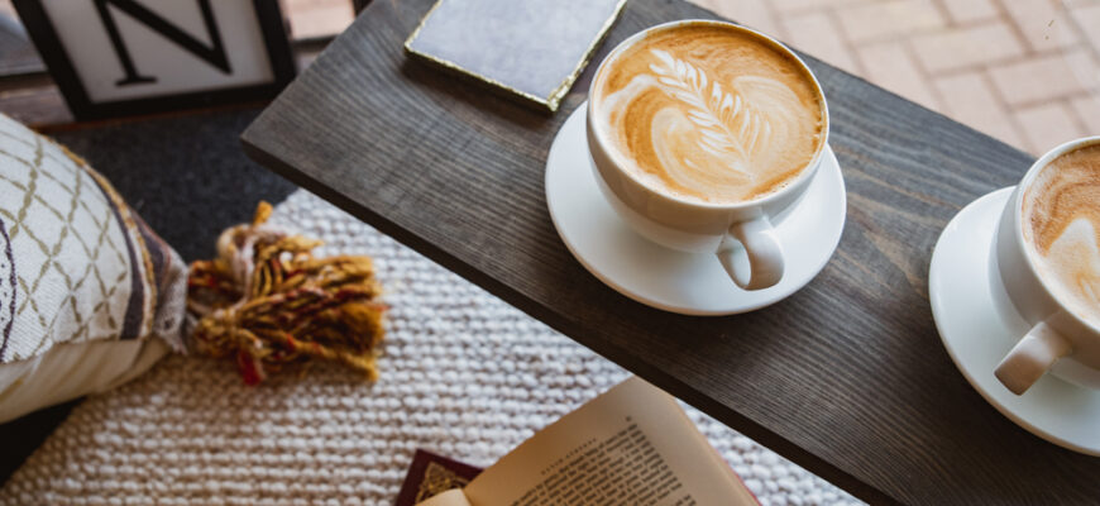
The span of the white ceramic cup seen at (x=696, y=218) from edge to edge is 0.106 m.
To fit around the white saucer seen at (x=673, y=266), the fingers should spread 0.141 m.
The cup handle seen at (x=755, y=252) and the white ceramic cup seen at (x=696, y=218) are 0.031 m apart.
